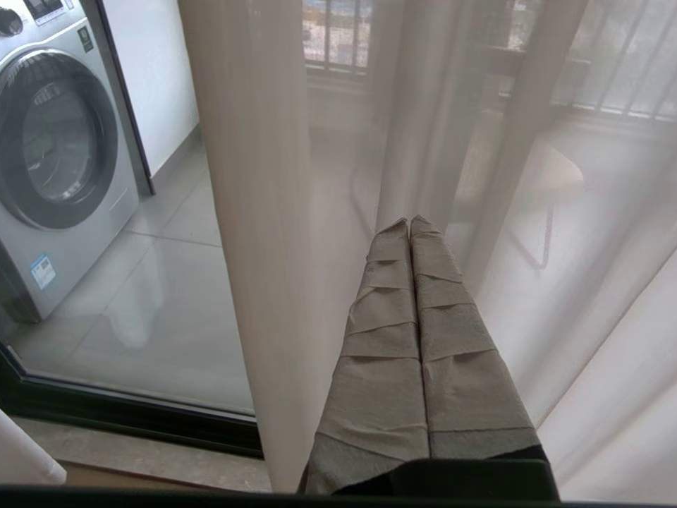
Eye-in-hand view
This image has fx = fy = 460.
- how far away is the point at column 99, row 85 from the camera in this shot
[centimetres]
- 138 cm
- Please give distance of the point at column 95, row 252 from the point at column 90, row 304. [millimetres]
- 172 mm
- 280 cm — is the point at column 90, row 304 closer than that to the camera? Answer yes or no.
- yes
